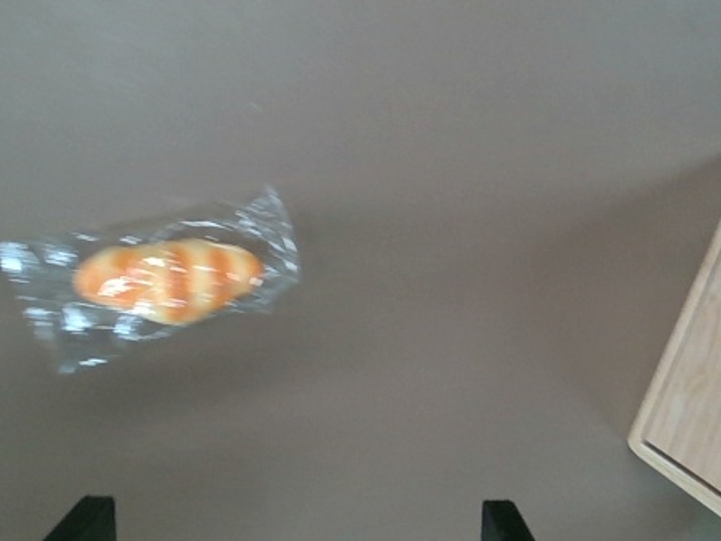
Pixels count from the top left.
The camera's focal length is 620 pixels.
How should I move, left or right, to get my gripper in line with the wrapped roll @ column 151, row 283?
Left, I think.
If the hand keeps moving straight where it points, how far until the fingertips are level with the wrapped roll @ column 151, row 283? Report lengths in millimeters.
303 millimetres in the pointing direction.
